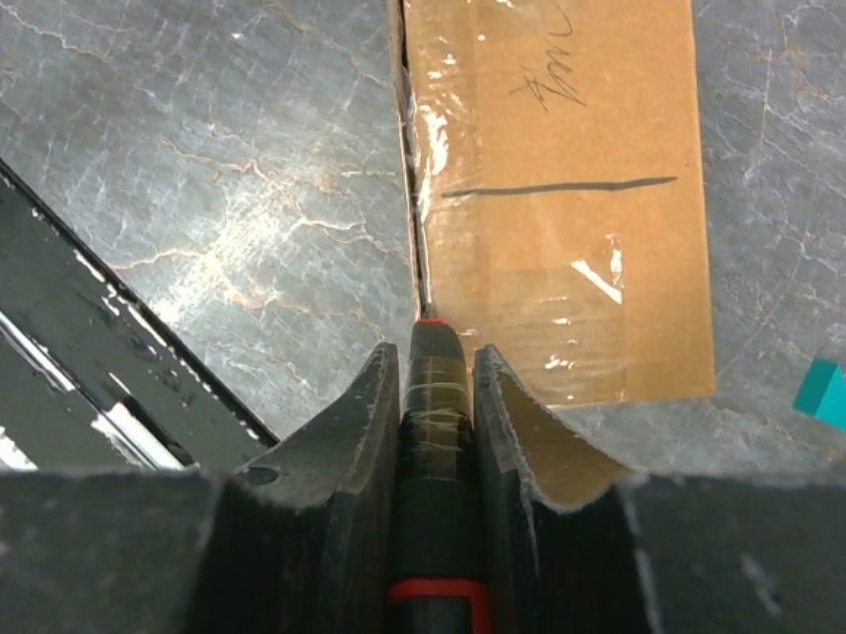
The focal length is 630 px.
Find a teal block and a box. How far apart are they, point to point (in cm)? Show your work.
Teal block: at (821, 400), depth: about 37.8 cm
Box: at (547, 60), depth: about 24.0 cm
Difference across the image: about 24.4 cm
Depth difference = 37.8 - 24.0 = 13.8 cm
Total distance = sqrt(difference across the image^2 + depth difference^2) = sqrt(24.4^2 + 13.8^2) = 28.0 cm
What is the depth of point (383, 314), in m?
0.400
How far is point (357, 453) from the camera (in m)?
0.084
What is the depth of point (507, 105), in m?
0.241
